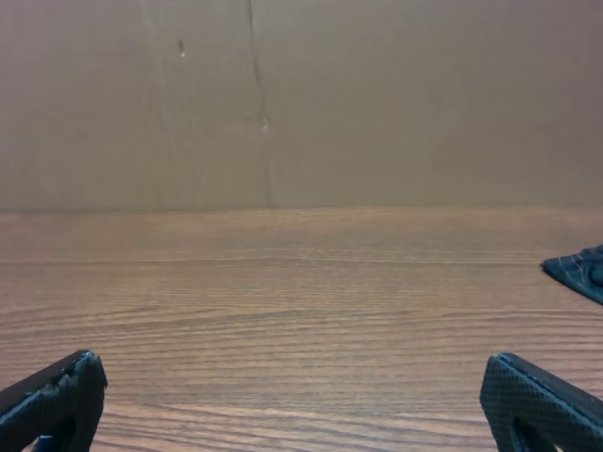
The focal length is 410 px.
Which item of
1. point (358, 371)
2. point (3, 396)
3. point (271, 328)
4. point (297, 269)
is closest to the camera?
point (3, 396)

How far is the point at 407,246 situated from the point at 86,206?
52.3 centimetres

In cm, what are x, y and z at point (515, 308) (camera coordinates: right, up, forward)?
(20.6, -7.9, 39.5)

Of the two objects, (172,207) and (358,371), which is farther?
(172,207)

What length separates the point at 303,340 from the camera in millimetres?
371

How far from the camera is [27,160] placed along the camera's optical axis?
0.645m

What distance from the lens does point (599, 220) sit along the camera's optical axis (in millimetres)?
544

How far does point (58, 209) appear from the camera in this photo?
26.81 inches

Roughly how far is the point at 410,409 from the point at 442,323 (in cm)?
10.6

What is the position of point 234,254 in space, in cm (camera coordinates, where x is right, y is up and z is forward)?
(-8.6, -3.6, 52.0)

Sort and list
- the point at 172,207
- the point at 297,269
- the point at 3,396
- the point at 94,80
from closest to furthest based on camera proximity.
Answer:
the point at 3,396 → the point at 297,269 → the point at 94,80 → the point at 172,207

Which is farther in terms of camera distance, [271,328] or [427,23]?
[427,23]

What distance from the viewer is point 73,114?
60.4cm

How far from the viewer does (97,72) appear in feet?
1.876

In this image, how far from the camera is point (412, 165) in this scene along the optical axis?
594 mm

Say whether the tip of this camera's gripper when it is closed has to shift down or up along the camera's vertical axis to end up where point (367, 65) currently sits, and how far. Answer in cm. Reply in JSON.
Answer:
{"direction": "up", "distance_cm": 24.7}

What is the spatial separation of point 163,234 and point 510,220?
0.485 m

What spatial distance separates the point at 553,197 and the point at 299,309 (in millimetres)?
431

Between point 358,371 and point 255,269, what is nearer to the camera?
point 358,371

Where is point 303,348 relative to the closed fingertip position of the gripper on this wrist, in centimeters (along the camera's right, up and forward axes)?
(0.4, -7.4, 26.6)

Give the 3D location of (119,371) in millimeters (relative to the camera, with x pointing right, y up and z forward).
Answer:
(-157, -125, 347)

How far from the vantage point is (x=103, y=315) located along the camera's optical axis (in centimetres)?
42.0

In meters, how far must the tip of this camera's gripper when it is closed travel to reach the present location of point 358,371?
0.259

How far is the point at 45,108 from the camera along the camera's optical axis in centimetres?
60.3

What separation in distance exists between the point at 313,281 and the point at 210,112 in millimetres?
299

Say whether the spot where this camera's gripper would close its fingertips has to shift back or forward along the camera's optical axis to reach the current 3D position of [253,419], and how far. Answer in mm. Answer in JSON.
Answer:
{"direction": "forward", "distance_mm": 203}

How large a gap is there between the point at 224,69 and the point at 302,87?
0.110 meters
